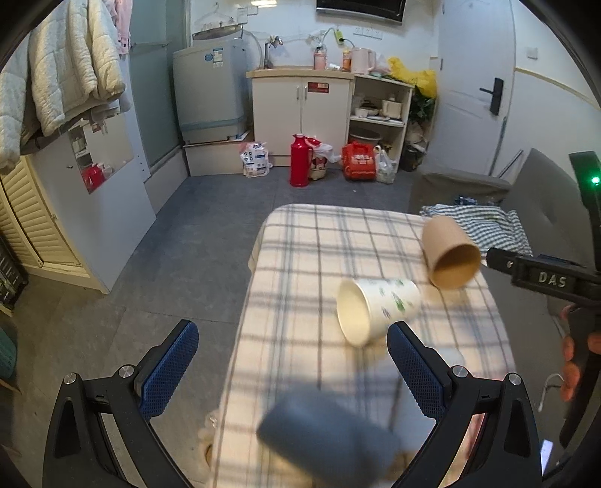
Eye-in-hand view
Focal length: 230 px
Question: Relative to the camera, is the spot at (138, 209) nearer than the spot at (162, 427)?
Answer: no

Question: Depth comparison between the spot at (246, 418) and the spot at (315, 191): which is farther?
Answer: the spot at (315, 191)

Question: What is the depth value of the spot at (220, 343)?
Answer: ~0.76 metres

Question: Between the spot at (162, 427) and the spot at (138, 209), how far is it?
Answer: ~1.10 metres

